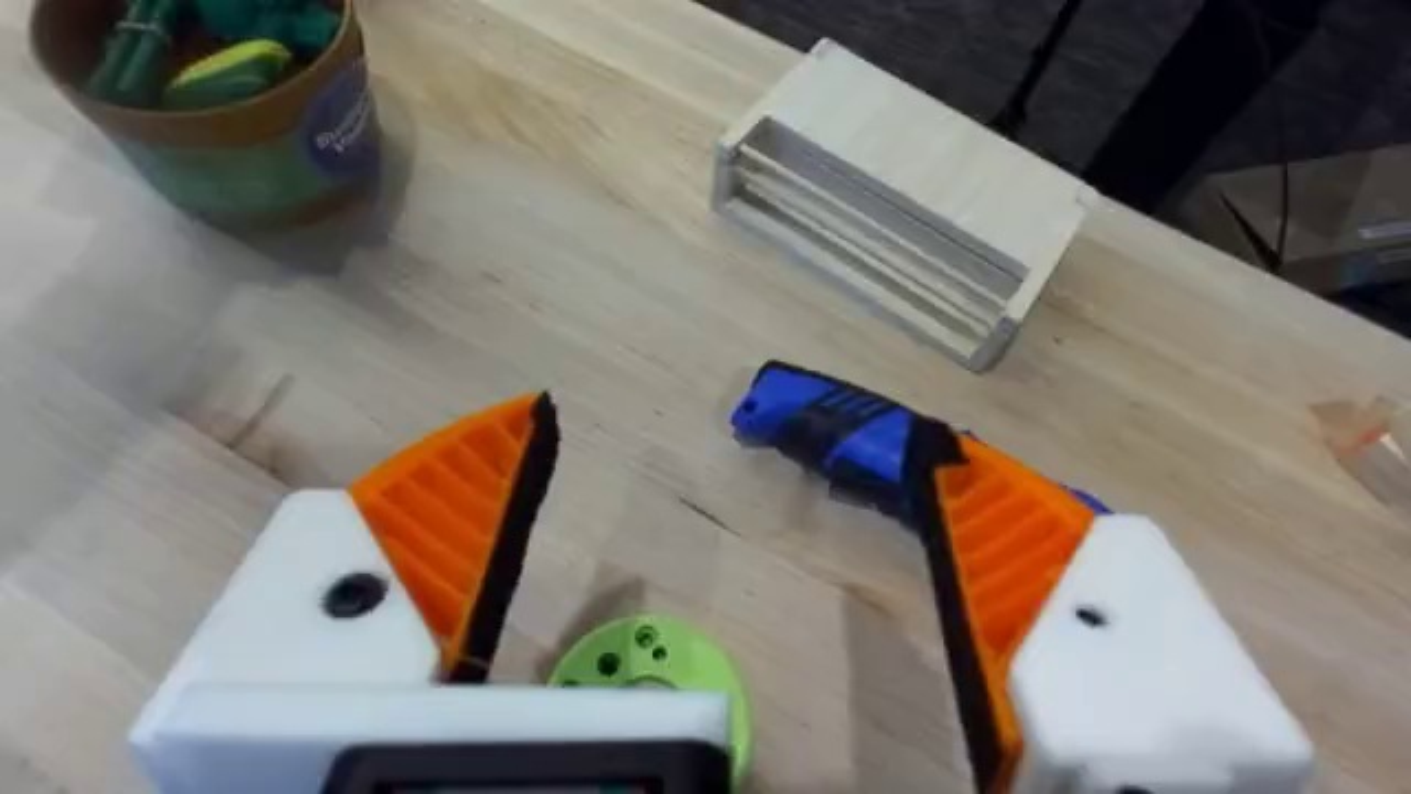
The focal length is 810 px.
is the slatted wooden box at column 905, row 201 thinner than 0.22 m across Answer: yes
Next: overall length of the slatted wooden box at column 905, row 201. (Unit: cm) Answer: 18.2 cm
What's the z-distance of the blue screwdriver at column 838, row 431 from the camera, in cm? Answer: 38.1 cm
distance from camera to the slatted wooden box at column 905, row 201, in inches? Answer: 16.8 in
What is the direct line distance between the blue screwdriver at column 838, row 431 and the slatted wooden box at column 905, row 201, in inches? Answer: 5.3 in
